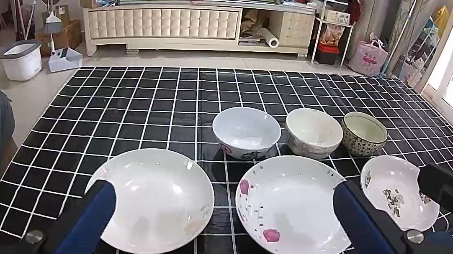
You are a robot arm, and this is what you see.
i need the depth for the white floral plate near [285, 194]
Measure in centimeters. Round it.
37 cm

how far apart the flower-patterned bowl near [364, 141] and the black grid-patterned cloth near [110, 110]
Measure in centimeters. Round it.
52 cm

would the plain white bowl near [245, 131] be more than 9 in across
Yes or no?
no

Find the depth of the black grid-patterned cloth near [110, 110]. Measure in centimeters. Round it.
52 cm

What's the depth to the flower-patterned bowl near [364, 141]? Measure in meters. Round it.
0.42 m

